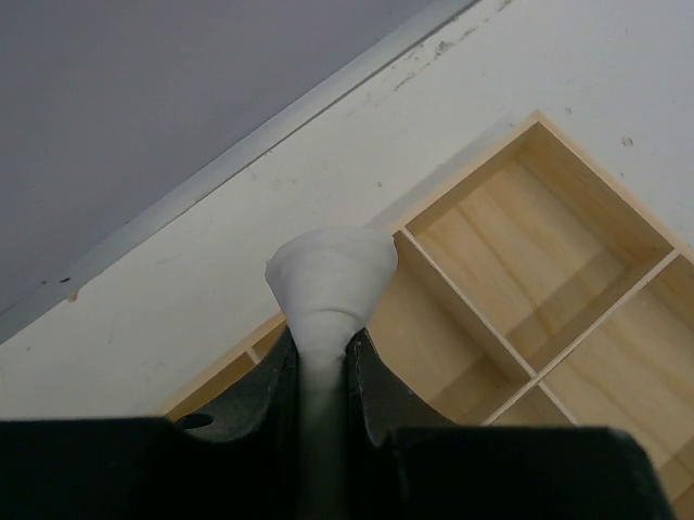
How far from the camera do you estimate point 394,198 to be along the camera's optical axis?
296 mm

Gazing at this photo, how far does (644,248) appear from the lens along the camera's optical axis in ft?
0.821

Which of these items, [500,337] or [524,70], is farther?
[524,70]

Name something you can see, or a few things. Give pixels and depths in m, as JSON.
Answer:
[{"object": "light wooden grid tray", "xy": [466, 301], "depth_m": 0.230}]

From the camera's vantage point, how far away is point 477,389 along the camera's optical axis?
0.847ft

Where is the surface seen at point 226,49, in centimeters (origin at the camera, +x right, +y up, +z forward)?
(-7.6, 12.7, 24.8)

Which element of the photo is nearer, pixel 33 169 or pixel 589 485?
pixel 589 485

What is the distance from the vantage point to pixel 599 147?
29.8cm

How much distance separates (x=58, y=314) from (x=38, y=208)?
0.080 meters

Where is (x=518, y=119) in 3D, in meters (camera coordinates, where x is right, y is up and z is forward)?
(0.120, 0.105, 0.307)

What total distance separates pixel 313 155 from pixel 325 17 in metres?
0.091

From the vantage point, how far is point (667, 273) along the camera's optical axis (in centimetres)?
24.5

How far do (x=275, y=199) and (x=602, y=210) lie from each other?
0.703 feet

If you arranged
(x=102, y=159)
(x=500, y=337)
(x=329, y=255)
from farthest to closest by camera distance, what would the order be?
(x=102, y=159) > (x=500, y=337) > (x=329, y=255)

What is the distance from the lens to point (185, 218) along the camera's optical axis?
30.3 centimetres

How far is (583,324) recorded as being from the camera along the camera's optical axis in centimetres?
23.2

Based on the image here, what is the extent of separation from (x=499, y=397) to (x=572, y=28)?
0.286m

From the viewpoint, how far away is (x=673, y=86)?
306 mm
